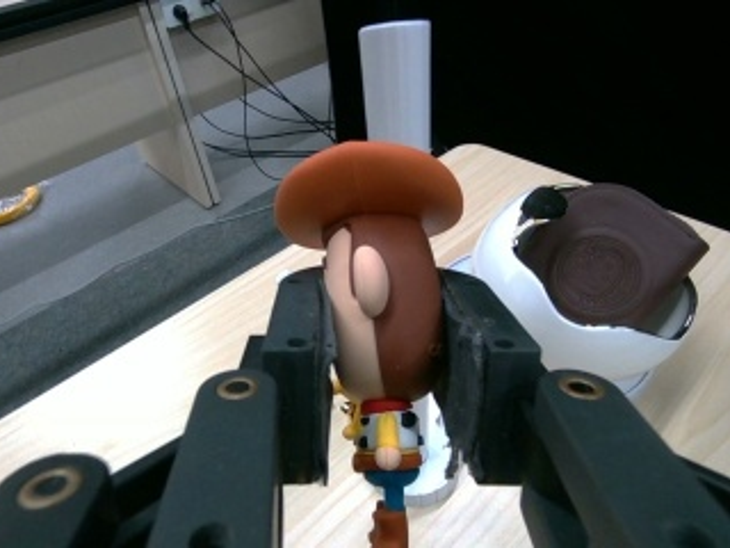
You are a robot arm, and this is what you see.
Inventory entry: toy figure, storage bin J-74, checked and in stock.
1. How far do you reckon the spot at [149, 482] is from the cowboy figurine near [382, 304] (m)? Number only.
0.05
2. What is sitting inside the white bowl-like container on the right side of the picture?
A dark brown, dish-like object
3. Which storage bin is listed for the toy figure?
The toy figure is listed in storage bin J-74.
4. Estimate the distance that separates the spot at [491, 464] and the spot at [690, 398]. Report lengths in m. Number only.
0.32
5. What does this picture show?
A gripper is holding a small cowboy toy by the head over a wooden table with a few white objects on it.
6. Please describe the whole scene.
Two dark gripper jaws hold a toy cowboy with an orange-brown hat by its head above a light wooden table. A white rounded container with a dark brown object in it stands on the right, and a tall white object stands behind the toy. In the background there are black cables, a grey floor and a pale piece of furniture.
